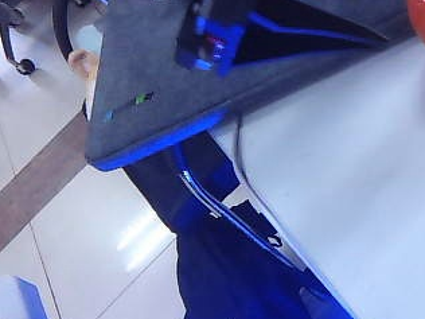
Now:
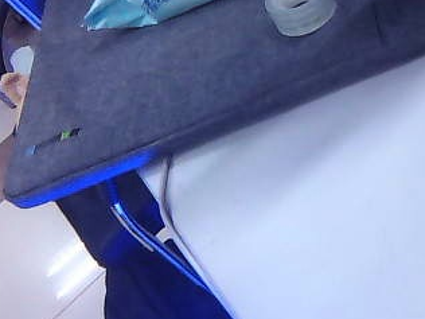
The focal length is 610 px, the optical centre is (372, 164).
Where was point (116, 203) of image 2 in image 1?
[184, 171]
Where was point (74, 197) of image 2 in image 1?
[144, 165]
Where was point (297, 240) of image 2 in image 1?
[369, 189]
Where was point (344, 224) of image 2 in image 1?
[415, 172]
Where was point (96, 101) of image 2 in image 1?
[166, 66]
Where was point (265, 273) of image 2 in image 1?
[340, 223]
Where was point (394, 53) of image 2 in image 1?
out of view
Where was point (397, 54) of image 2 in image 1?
out of view
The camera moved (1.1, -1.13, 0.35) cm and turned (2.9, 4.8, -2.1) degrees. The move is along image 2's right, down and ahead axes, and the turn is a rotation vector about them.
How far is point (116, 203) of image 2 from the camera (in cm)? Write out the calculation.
Match in image 1: (184, 171)
Lens distortion: small
Without the rotation = (184, 171) rotated by (-2.9, -4.8, 2.1) degrees = (125, 195)
Shift in x = 125 - 116 = 9 px, too small to triangulate
Depth: about 87.6 cm
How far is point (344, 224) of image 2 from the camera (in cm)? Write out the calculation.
Match in image 1: (415, 172)
Lens distortion: small
Without the rotation = (415, 172) rotated by (-2.9, -4.8, 2.1) degrees = (363, 204)
Shift in y = 204 - 224 = -20 px
Pixels from centre = 204 - 164 = 40 px
Depth = (focal length * move down - pixels from centre * move ahead) / shift = (610 * (-1.13) - 40 * 0.35) / (-20) = (-689.3 - 14) / (-20) = -703.3 / (-20) = 35.2 cm
